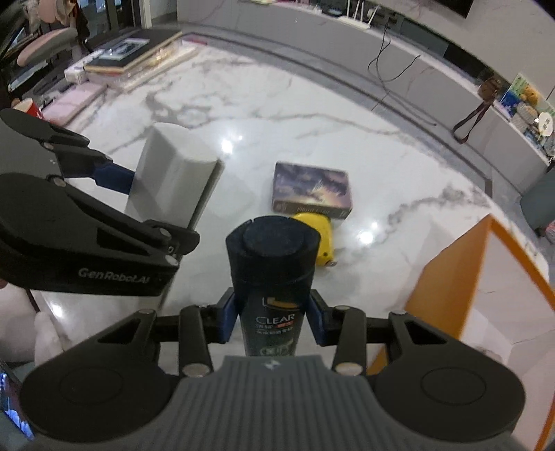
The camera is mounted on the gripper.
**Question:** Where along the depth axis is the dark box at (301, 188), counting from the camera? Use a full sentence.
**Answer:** The camera is separated from the dark box at (301, 188) by 284 millimeters.

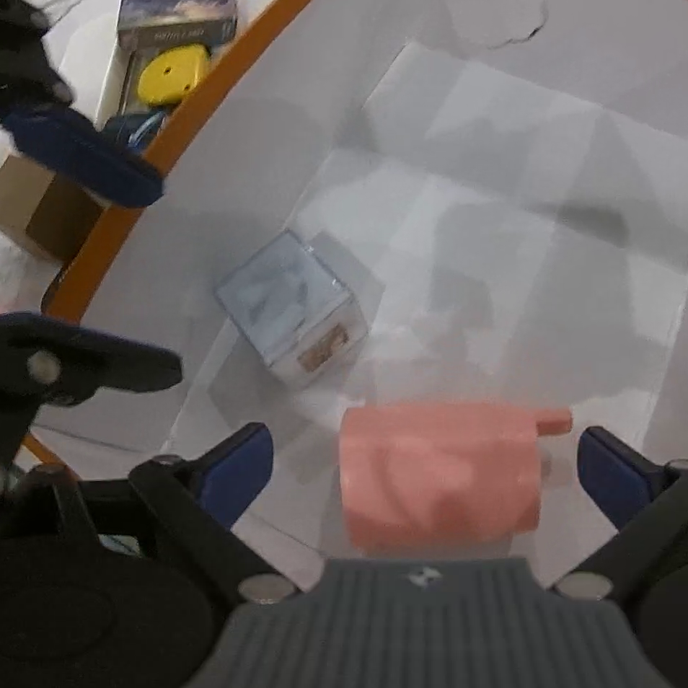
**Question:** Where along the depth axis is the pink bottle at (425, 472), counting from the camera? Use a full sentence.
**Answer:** The camera is separated from the pink bottle at (425, 472) by 182 millimeters.

